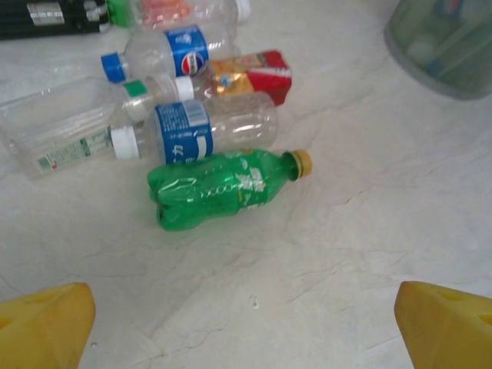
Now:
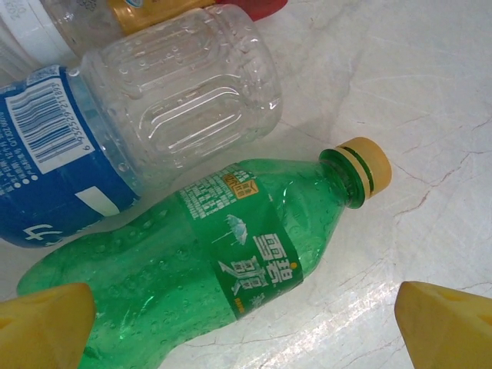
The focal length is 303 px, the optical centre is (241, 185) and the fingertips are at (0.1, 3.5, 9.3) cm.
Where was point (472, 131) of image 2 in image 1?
[374, 175]
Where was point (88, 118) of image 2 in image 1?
[208, 113]
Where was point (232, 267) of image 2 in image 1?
[240, 176]
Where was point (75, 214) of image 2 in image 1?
[192, 146]
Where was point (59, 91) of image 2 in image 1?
[200, 104]
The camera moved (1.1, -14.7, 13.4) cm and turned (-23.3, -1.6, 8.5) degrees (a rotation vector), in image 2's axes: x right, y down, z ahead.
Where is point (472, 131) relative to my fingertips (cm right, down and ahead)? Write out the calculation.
In image 1: (374, 175)
Lens distortion: small
Corrected for the turn = (374, 175) rotated by (23.3, 1.6, -8.5) degrees = (388, 18)
Parallax in y = 18 - 131 = -113 px
Pixels from centre = 18 - 185 = -167 px
Depth = (focal length · move down - pixels from centre · move ahead) / parallax = (303 · (-14.7) - (-167) · 13.4) / (-113) = (-4454.1 - (-2237.8)) / (-113) = -2216.3 / (-113) = 19.6 cm
Right of the camera ≈ 15.1 cm
Down from the camera ≈ -3.5 cm
From the fingertips = (right, down, depth) - fingertips = (15.1, -3.5, 19.6) - (0.1, 3.5, 9.3) = (15.0, -7.0, 10.3) cm
If I closed now, would that point be between the fingertips? no
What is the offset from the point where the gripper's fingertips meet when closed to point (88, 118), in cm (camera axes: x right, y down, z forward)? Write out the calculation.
In image 1: (208, 113)
Lens distortion: small
Corrected for the turn = (208, 113) rotated by (23.3, 1.6, -8.5) degrees = (188, -33)
Parallax in y = -33 - 118 = -151 px
Pixels from centre = -33 - 185 = -218 px
Depth = (focal length · move down - pixels from centre · move ahead) / parallax = (303 · (-14.7) - (-218) · 13.4) / (-151) = (-4454.1 - (-2921.2)) / (-151) = -1532.9 / (-151) = 10.2 cm
Right of the camera = (x - centre x) · depth / focal length = (88 - 241) · 10.2 / 303 = -5.2 cm
Down from the camera = (y - centre y) · depth / focal length = (118 - 185) · 10.2 / 303 = -2.3 cm
From the fingertips = (right, down, depth) - fingertips = (-5.2, -2.3, 10.2) - (0.1, 3.5, 9.3) = (-5.3, -5.8, 0.9) cm
If I closed now, would that point be between the fingertips? no
